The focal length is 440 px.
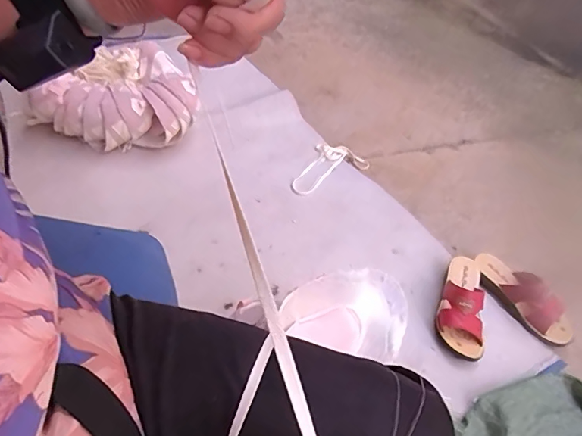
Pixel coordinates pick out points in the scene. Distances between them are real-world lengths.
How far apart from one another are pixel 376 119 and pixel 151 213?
78.9 cm

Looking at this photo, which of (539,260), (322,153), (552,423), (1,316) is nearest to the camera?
(1,316)

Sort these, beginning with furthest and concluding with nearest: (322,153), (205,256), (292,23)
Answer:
1. (292,23)
2. (322,153)
3. (205,256)

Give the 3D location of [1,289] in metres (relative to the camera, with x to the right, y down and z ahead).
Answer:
(-0.129, 0.032, 0.197)

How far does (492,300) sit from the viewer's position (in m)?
0.913

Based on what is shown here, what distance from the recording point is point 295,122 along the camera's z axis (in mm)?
1335

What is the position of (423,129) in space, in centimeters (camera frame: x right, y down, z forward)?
(41.6, -27.9, 138.3)

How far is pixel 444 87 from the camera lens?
61.29 inches

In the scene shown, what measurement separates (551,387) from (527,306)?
15.9cm

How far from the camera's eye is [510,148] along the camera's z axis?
4.405ft

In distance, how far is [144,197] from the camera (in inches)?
42.06

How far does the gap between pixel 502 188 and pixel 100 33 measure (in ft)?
3.723

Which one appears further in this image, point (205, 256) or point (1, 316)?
point (205, 256)

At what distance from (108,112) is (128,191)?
0.648ft

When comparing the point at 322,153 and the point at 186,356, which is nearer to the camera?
the point at 186,356

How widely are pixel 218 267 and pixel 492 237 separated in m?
0.655

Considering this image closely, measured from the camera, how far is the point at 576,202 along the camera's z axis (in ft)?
4.010

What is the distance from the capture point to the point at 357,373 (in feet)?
1.196

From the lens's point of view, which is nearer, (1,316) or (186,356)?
(1,316)

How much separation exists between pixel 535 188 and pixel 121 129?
111.5 centimetres

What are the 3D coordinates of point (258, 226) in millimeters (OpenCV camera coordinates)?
(-73, 20, 1005)

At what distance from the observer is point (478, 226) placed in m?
1.082

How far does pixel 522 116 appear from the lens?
1.518 meters
